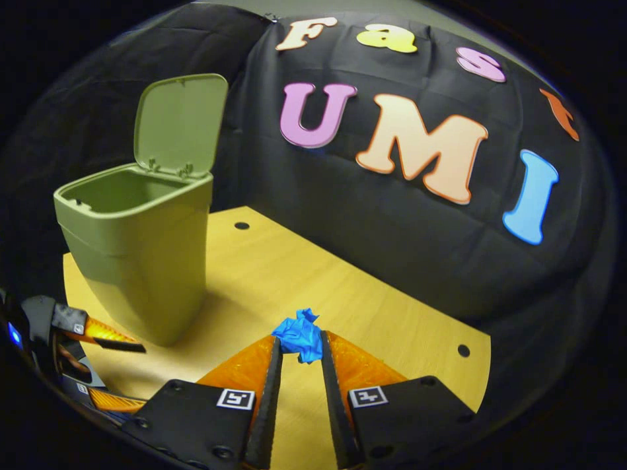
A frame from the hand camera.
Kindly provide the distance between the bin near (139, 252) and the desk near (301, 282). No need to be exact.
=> About 42 cm.
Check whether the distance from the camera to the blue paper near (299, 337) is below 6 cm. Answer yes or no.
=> No.
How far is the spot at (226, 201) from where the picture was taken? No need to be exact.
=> About 98 cm.
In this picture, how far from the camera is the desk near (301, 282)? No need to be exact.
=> About 54 cm.
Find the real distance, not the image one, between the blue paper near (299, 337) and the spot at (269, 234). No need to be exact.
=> About 63 cm.
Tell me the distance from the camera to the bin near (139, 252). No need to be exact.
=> About 16 cm.
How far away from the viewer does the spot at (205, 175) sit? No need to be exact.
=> About 27 cm.
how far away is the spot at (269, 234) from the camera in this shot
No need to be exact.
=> About 73 cm.
